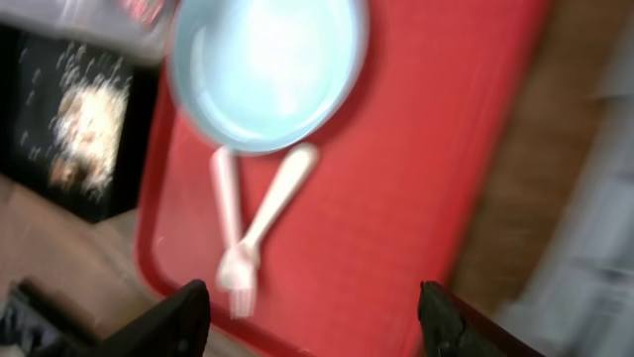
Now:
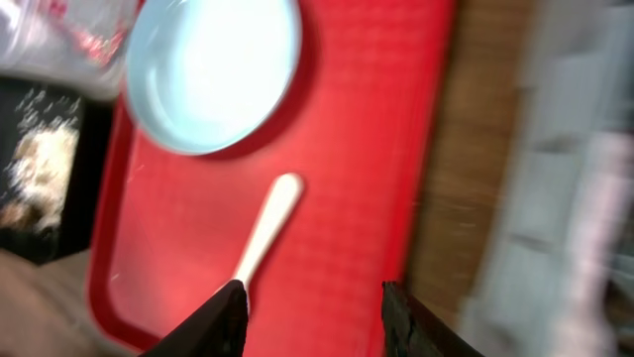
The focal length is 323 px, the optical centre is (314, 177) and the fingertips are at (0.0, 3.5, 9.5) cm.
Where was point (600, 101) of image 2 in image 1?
out of view
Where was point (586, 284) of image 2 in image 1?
out of view
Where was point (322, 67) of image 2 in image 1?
[384, 69]
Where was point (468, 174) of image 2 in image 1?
[534, 181]
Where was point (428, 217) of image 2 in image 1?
[481, 221]
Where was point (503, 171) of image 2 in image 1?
[575, 182]
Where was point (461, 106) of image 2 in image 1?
[537, 109]
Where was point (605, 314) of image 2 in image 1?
out of view
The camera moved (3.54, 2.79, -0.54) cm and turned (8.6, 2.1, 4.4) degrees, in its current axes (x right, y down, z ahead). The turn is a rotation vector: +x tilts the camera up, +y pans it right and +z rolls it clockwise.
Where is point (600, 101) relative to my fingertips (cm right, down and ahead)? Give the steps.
Match in image 1: out of view, so can't triangulate
Depth ≈ 21.1 cm
Right of the camera ≈ 19.0 cm
Down from the camera ≈ -5.0 cm
From the fingertips = (right, down, depth) - fingertips = (19.0, -5.0, 21.1) - (0.0, 3.5, 9.5) = (19.0, -8.5, 11.6) cm
Would closing now pinch that exact spot? no
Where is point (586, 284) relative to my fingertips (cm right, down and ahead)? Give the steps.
Match in image 1: out of view, so can't triangulate
Depth ≈ 20.1 cm
Right of the camera ≈ 17.2 cm
Down from the camera ≈ 6.7 cm
From the fingertips = (right, down, depth) - fingertips = (17.2, 6.7, 20.1) - (0.0, 3.5, 9.5) = (17.2, 3.2, 10.6) cm
Would closing now pinch that exact spot? no
